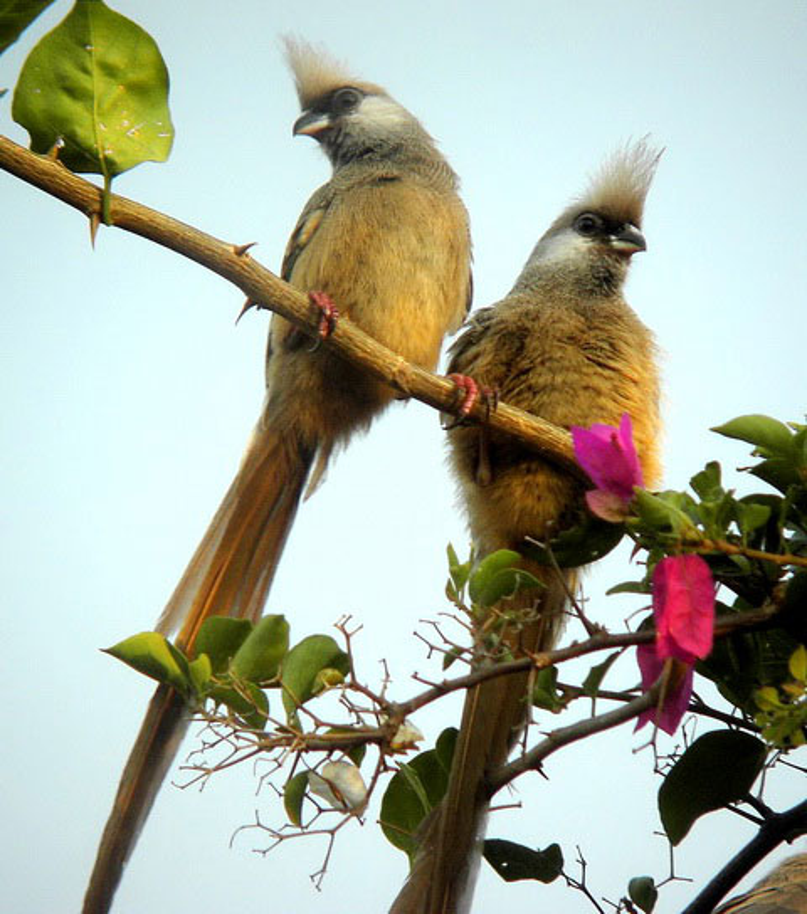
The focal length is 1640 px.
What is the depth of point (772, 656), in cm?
59.9
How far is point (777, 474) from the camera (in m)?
0.59
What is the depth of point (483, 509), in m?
0.82
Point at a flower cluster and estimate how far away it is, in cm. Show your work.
Location: (669, 575)
Opposite edges: (602, 427), (676, 726)
Apparent size = √((676 − 602)² + (726 − 427)²) = 308 px
Actual size ≈ 10.5 cm
Depth = focal length × actual size ÷ apparent size = 1640 × 10.5 ÷ 308 = 55.9 cm
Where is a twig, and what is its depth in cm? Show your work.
Location: (565, 656)
Opposite edges: (390, 703), (774, 609)
Apparent size = √((774 − 390)² + (703 − 609)²) = 395 px
Actual size ≈ 13.5 cm
Depth = focal length × actual size ÷ apparent size = 1640 × 13.5 ÷ 395 = 56.1 cm
